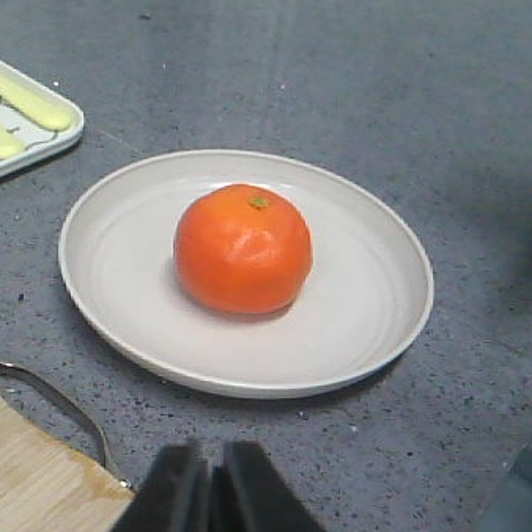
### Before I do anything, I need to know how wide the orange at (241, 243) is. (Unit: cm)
7.1

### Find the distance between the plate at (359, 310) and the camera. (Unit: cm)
42.2

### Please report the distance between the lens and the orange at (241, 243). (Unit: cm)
38.3

